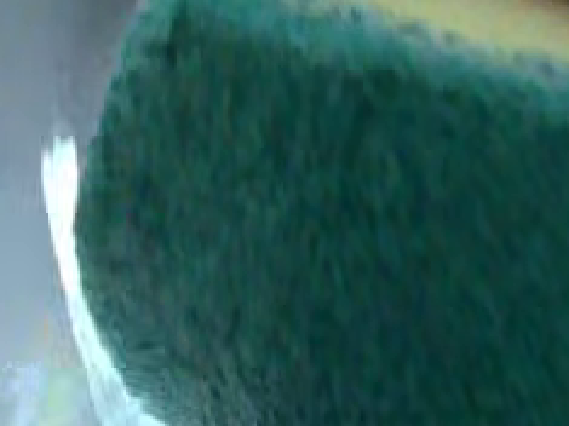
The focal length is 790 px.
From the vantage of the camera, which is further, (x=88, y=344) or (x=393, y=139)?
(x=88, y=344)

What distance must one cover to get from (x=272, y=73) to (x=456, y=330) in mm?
28

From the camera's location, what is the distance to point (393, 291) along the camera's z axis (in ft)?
0.23

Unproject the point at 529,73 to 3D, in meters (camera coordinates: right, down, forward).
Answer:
(0.021, -0.012, 0.064)

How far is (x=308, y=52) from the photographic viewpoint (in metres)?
0.07

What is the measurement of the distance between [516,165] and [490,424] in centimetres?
2.5

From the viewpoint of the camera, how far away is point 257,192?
0.240ft

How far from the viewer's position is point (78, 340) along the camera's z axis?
4.28 inches

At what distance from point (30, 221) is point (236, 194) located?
3.8 centimetres

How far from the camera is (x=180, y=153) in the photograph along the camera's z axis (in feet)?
0.25

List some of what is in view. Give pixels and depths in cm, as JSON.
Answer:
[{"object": "green sponge", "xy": [509, 286], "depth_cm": 6.9}]

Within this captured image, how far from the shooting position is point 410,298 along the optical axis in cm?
7.1

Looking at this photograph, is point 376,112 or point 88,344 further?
point 88,344

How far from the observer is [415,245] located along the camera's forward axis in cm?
7.0

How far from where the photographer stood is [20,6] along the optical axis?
91mm

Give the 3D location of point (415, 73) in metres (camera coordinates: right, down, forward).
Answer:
(0.011, -0.012, 0.066)

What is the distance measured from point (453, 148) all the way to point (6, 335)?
7.1 cm

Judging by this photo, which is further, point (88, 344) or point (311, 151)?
point (88, 344)
